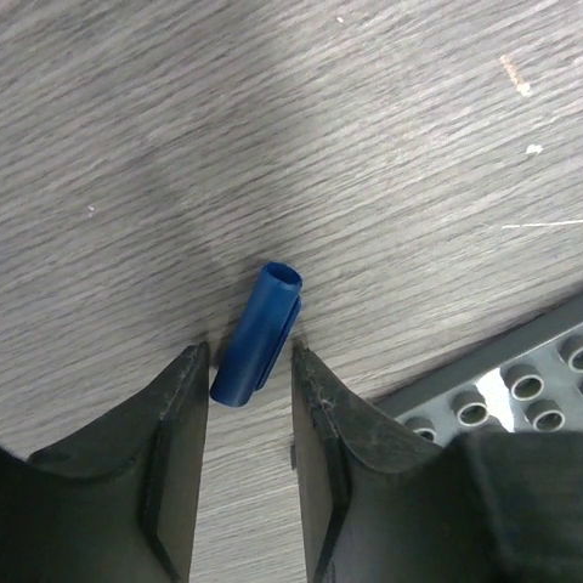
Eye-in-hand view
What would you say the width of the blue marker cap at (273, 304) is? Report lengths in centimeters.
1.4 centimeters.
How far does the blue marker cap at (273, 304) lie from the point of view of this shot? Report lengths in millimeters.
133 millimeters.
